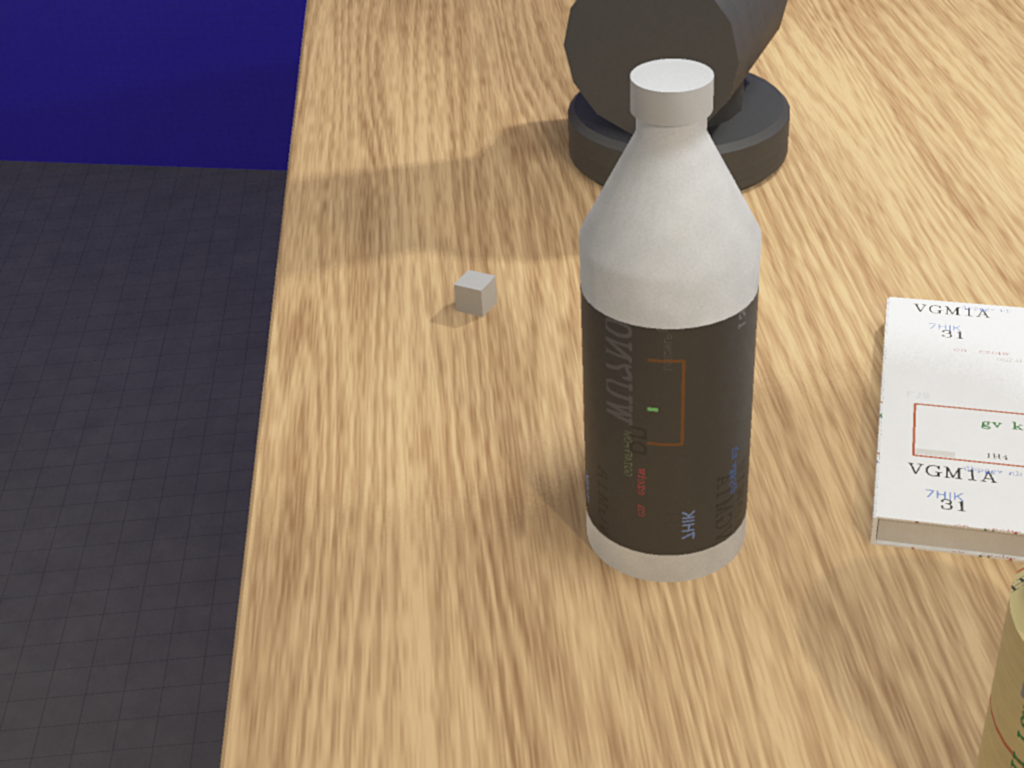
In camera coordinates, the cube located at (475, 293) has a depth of seventy-nine centimetres.
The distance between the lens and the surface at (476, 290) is seventy-nine centimetres.
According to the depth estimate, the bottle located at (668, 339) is fifty-five centimetres from the camera.
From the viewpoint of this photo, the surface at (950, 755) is fifty-four centimetres away.
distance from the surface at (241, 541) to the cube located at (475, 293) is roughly one hundred thirty-nine centimetres
